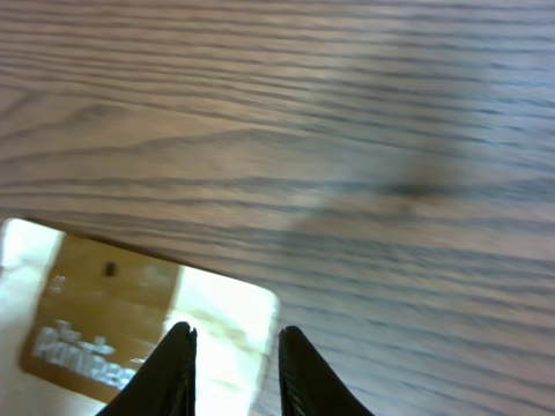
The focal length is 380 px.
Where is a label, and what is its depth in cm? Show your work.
Pixel: (94, 335)
Opposite edges: (74, 391), (124, 249)
Size in the image = √((124 - 74)² + (391 - 249)²) = 151 px
Physical size ≈ 6.6 cm
Depth = focal length × physical size / size in the image = 380 × 6.6 / 151 = 16.6 cm
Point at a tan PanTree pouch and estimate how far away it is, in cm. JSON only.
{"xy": [91, 299], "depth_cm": 17.3}
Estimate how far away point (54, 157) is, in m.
0.196
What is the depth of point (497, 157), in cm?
11.7
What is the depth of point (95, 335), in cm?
16.8
